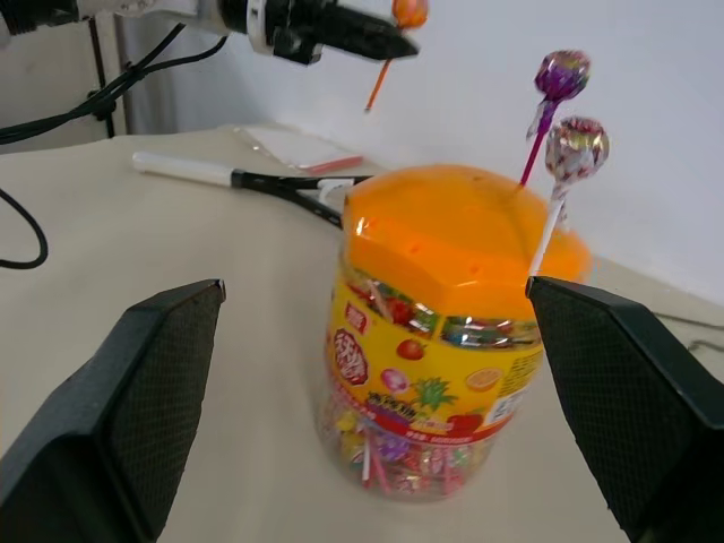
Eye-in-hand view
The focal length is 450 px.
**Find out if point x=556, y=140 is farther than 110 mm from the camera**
yes

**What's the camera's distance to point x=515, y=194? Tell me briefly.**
Estimated at 237 mm.

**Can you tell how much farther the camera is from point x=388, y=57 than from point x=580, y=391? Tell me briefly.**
236 mm more distance.

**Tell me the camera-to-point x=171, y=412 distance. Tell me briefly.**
72 mm, roughly.

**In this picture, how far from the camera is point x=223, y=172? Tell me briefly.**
Point x=223, y=172 sits about 659 mm away.

